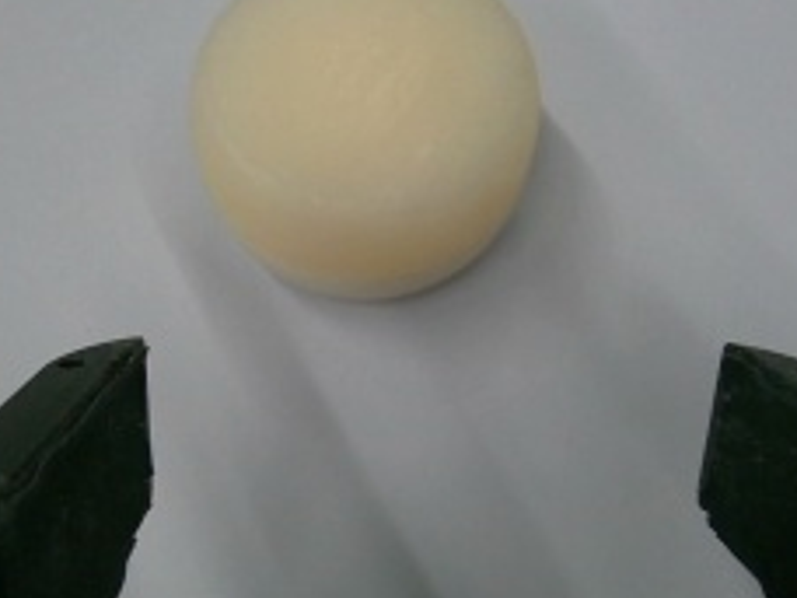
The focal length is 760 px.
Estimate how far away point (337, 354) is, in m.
0.152
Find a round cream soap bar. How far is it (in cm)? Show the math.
Location: (365, 117)
Edges: (194, 124), (540, 124)
Span in the image = 540 - 194 = 346 px
Real span ≈ 6.1 cm
Distance = focal length × real span / span in the image = 760 × 6.1 / 346 = 13.4 cm
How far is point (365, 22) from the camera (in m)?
0.134
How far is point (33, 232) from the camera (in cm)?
16.6
